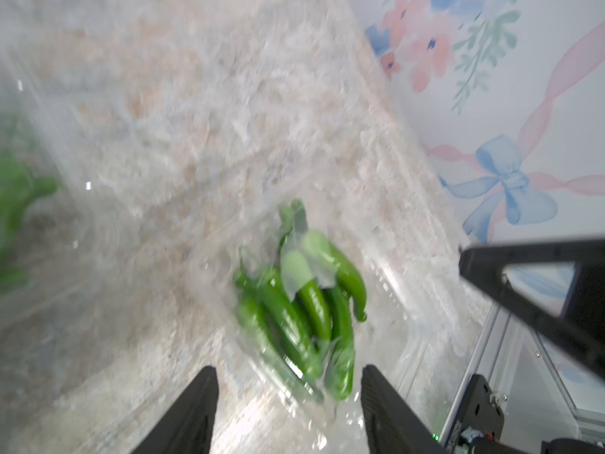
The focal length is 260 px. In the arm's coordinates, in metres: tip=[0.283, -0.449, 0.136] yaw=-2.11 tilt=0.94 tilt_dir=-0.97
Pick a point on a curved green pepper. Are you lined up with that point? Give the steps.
Curved green pepper: pixel (340, 370)
Spot straight below the gripper: (214, 353)
Error right in the image ≈ 0.085 m
Error up in the image ≈ -0.012 m
Image right, in the arm's axes = (cos(yaw), sin(yaw)) = (cos(-2.11), sin(-2.11)) = (-0.513, -0.858)
Image up, in the arm's axes = (-sin(yaw), cos(yaw)) = (0.858, -0.513)
Move = error right × image right + error up × image up = 0.085 × (-0.513, -0.858) + (-0.012) × (0.858, -0.513) = (-0.054, -0.067) m
Target = tip + move = (0.283, -0.449) + (-0.054, -0.067) = (0.229, -0.516) m
Length of the move = √((-0.054)² + (-0.067)²) = 0.086 m
Lined up (within 0.02 m)? 0.086 ≥ 0.02, so no
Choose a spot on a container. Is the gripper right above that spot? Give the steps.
Container: pixel (388, 337)
Spot straight below the gripper: (214, 353)
Error right in the image ≈ 0.186 m
Error up in the image ≈ 0.008 m
Image right, in the arm's axes = (cos(yaw), sin(yaw)) = (cos(-2.11), sin(-2.11)) = (-0.513, -0.858)
Image up, in the arm's axes = (-sin(yaw), cos(yaw)) = (0.858, -0.513)
Move = error right × image right + error up × image up = 0.186 × (-0.513, -0.858) + 0.008 × (0.858, -0.513) = (-0.089, -0.164) m
Target = tip + move = (0.283, -0.449) + (-0.089, -0.164) = (0.194, -0.613) m
Length of the move = √((-0.089)² + (-0.164)²) = 0.187 m
Lined up (within 0.02 m)? 0.187 ≥ 0.02, so no
